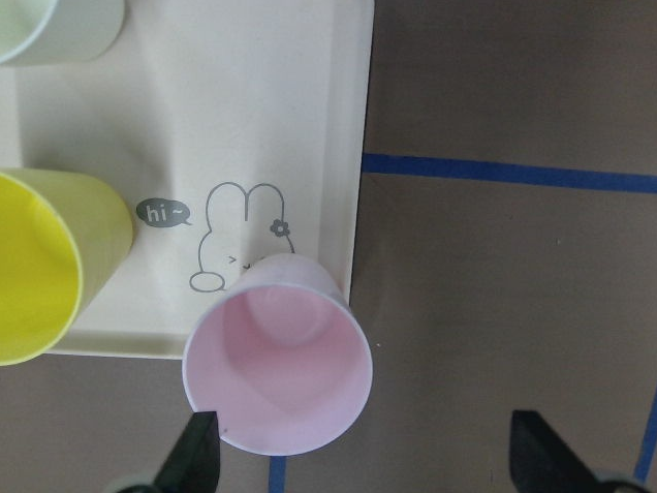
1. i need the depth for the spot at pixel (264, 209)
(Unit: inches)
The camera is 10 in from the spot at pixel (264, 209).
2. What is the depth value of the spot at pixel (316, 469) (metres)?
0.31 m or so.
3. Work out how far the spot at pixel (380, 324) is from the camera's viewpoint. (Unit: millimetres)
282 mm from the camera.
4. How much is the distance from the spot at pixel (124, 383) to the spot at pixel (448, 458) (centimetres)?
About 21 cm apart.
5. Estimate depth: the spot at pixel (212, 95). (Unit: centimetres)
About 25 cm from the camera.
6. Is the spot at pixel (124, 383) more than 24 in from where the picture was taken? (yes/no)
no
